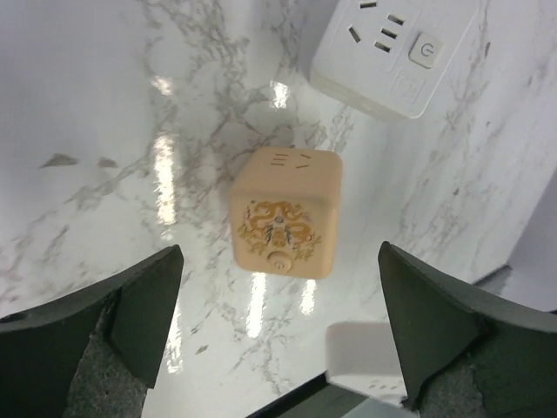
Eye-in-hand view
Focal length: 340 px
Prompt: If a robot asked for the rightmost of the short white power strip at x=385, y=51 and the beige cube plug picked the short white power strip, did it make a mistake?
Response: no

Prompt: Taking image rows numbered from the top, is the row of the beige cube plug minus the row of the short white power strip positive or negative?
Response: positive

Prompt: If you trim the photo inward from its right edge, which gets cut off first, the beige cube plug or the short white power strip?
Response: the short white power strip

